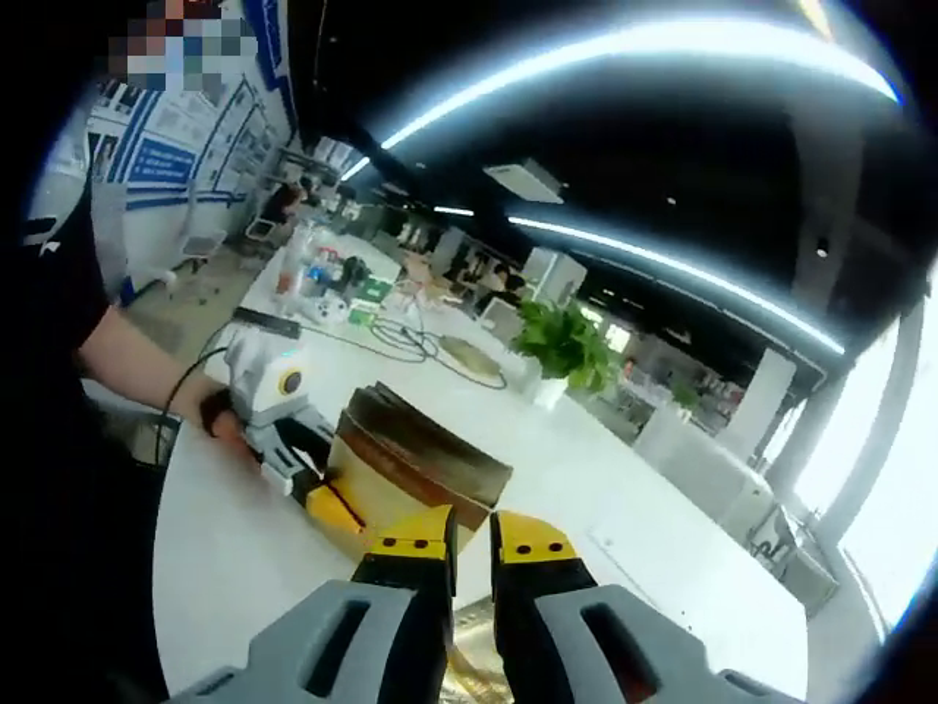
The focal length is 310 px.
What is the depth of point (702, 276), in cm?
321.8
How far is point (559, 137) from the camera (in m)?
2.48
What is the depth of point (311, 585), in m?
0.18
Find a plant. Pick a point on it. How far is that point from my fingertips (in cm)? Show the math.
Where the fingertips would meet: pixel (509, 489), depth ≈ 12.8 cm
Plant: pixel (567, 348), depth ≈ 83.3 cm
Forward = object depth - fingertip depth = 83.3 - 12.8 = 70.5 cm
Right of the fingertips ≈ 21.9 cm
Down from the fingertips ≈ -9.4 cm
Distance = √(forward² + right² + down²) = √(70.5² + 21.9² + (-9.4)²) = 74.4 cm
